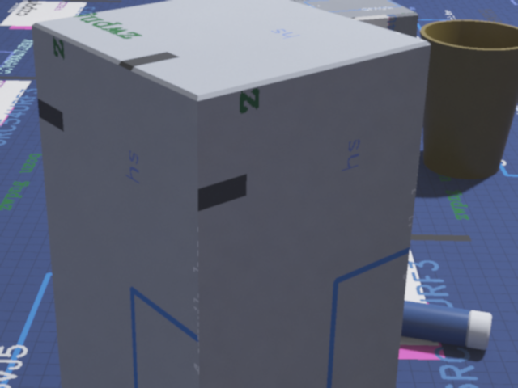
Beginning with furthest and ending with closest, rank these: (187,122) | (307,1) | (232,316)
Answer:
(307,1) → (232,316) → (187,122)

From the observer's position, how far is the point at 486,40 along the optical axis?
664 mm

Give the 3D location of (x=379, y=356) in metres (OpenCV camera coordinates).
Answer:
(0.033, 0.044, 0.254)

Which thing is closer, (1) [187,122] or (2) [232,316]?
(1) [187,122]

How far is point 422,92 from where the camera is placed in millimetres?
227

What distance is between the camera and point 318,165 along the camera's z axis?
8.34 inches

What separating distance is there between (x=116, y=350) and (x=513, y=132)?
550 mm

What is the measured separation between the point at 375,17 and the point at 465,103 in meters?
0.315

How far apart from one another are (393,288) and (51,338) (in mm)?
258

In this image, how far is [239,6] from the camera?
250mm

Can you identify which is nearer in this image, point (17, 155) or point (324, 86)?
point (324, 86)

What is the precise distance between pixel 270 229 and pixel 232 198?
0.051ft

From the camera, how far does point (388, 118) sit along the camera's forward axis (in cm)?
22.2

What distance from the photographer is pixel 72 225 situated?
0.794ft

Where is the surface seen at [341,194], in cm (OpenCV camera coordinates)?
(2.0, 0.0, 22.1)

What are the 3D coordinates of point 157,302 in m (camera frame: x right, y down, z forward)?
(-0.024, 0.025, 0.217)

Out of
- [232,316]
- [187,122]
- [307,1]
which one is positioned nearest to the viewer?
[187,122]

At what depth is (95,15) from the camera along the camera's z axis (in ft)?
0.778

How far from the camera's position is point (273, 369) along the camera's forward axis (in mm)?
227

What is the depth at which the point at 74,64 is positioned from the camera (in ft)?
0.717

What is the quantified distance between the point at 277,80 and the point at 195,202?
0.031 metres
